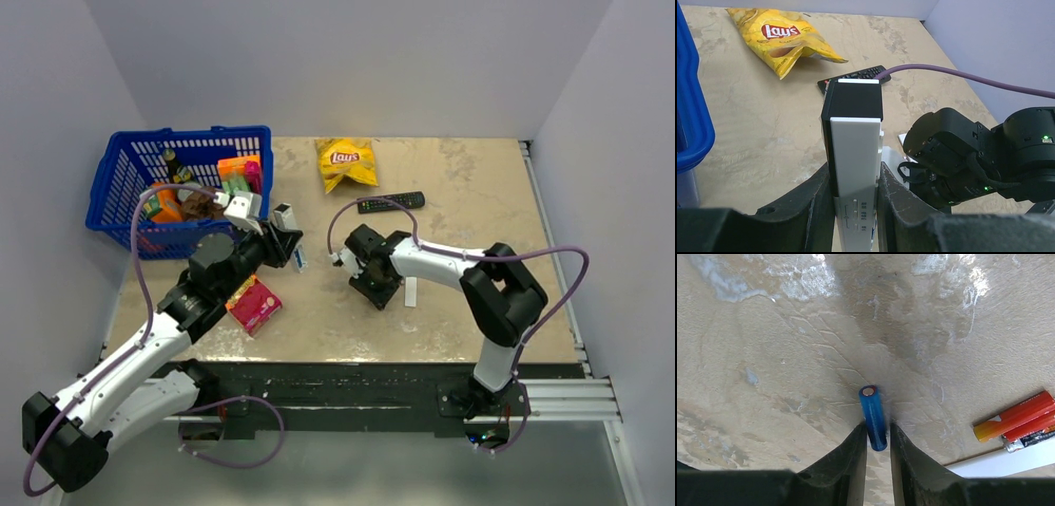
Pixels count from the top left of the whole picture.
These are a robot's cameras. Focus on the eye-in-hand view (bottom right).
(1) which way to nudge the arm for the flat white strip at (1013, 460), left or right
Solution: Right
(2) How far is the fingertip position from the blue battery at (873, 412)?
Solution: Around 2.3cm
